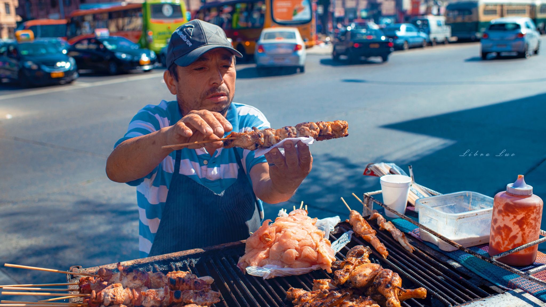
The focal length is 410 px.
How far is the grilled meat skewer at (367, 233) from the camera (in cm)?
257.0
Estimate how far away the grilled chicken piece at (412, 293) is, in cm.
198.6
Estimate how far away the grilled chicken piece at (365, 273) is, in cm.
205.1
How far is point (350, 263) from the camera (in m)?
2.246
